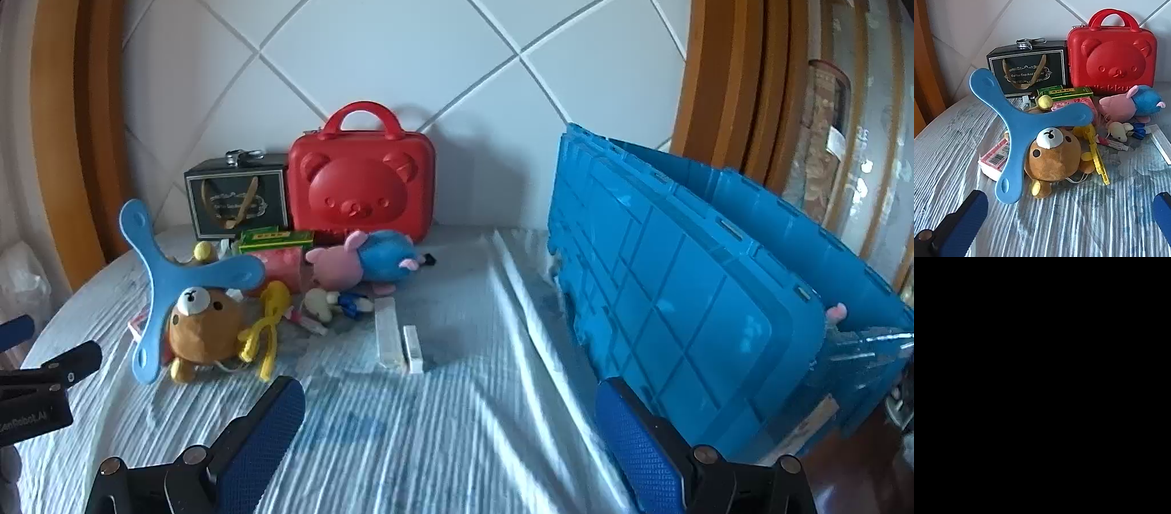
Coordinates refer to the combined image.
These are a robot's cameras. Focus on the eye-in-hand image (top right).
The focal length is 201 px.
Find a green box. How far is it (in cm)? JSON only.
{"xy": [1065, 92], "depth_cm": 61.8}
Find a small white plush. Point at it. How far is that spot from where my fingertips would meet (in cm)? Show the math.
Where the fingertips would meet: pixel (1067, 187), depth ≈ 13.1 cm
Small white plush: pixel (1118, 131), depth ≈ 47.8 cm
Forward = object depth − fingertip depth = 47.8 − 13.1 = 34.7 cm
Right of the fingertips ≈ 12.3 cm
Down from the fingertips ≈ -4.3 cm
Straight-line distance = √(forward² + right² + down²) = √(34.7² + 12.3² + (-4.3)²) = 37.1 cm
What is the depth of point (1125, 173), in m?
0.42
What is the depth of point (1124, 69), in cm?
58.7
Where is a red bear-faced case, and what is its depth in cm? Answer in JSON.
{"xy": [1113, 58], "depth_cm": 56.9}
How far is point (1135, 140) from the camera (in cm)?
50.0
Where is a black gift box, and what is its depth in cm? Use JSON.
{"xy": [1029, 68], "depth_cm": 64.9}
